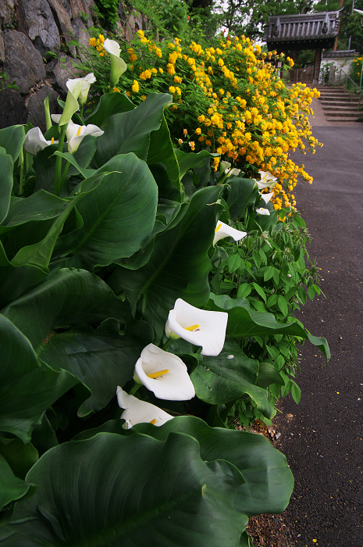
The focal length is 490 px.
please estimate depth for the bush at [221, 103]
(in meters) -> 3.0
